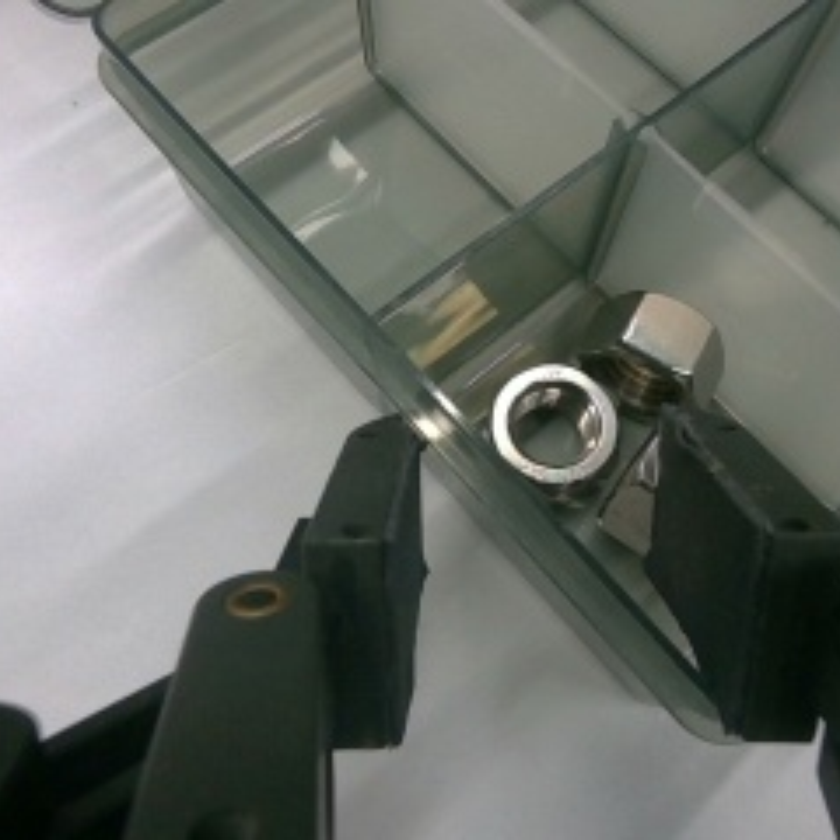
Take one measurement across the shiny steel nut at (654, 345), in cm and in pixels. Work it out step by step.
Real span: about 1.8 cm
Endpoints: (633, 410), (671, 297)
Apparent span = sqrt((671 - 633)^2 + (410 - 297)^2) = 119 px
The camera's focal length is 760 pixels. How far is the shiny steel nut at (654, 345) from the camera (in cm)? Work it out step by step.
Distance from the camera = focal length * real span / apparent span = 760 * 1.8 / 119 = 11.5 cm
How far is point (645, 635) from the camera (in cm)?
7.5
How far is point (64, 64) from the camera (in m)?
0.157
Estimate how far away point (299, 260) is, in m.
0.097
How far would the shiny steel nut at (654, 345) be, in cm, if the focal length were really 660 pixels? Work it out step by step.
Distance from the camera = focal length * real span / apparent span = 660 * 1.8 / 119 = 10.0 cm
